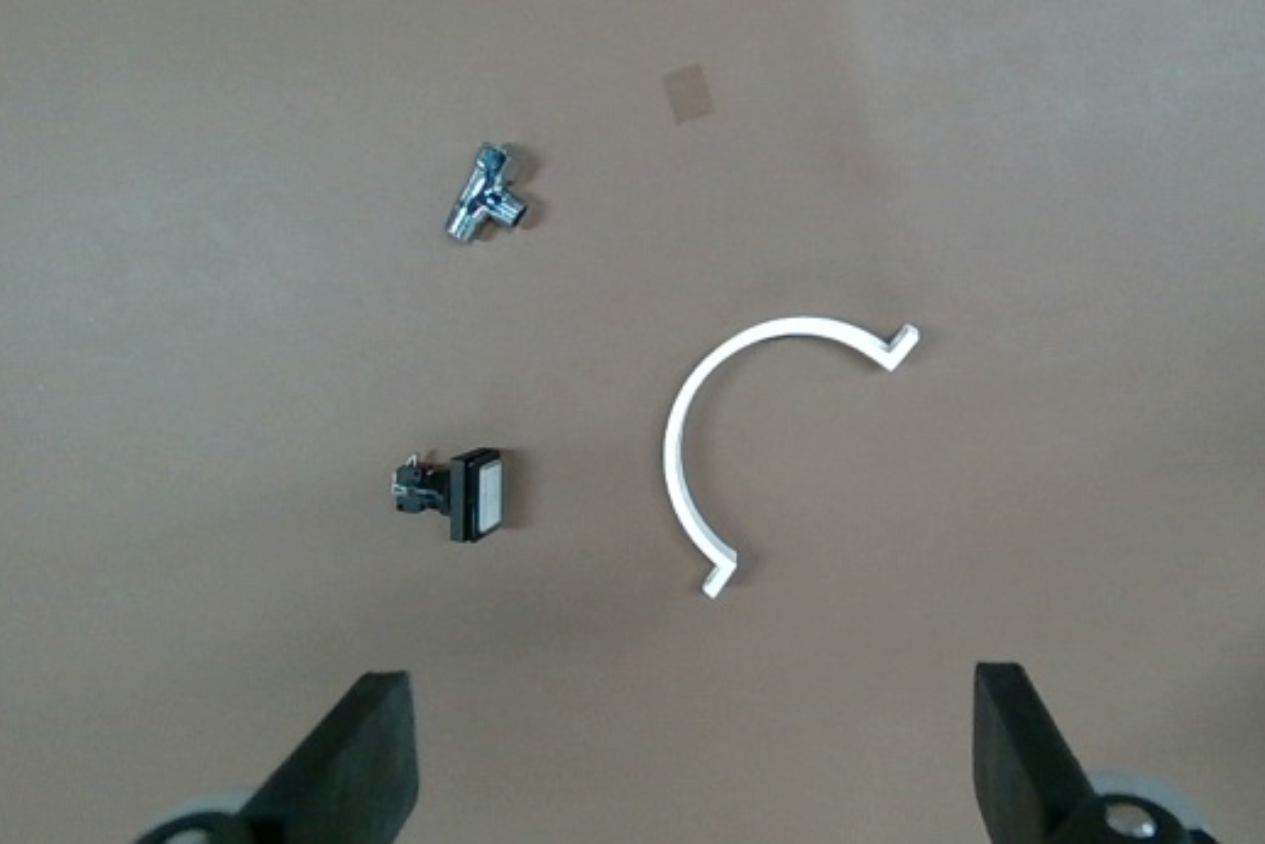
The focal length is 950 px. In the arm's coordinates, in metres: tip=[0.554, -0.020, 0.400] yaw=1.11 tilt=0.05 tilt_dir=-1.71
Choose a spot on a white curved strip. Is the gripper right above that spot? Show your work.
White curved strip: at (786, 329)
Where the gripper would land: (771, 363)
Offset right in the image ≈ 0.009 m
Offset up in the image ≈ 0.021 m
Image right, in the arm's axes = (cos(yaw), sin(yaw)) = (cos(1.11), sin(1.11)) = (0.445, 0.896)
Image up, in the arm's axes = (-sin(yaw), cos(yaw)) = (-0.896, 0.445)
Move = offset right × image right + offset up × image up = 0.009 × (0.445, 0.896) + 0.021 × (-0.896, 0.445) = (-0.015, 0.017) m
Target = tip + move = (0.554, -0.020) + (-0.015, 0.017) = (0.539, -0.003) m
Distance to move = √((-0.015)² + 0.017²) = 0.023 m
Lined up (within 0.02 m)? 0.023 ≥ 0.02, so no
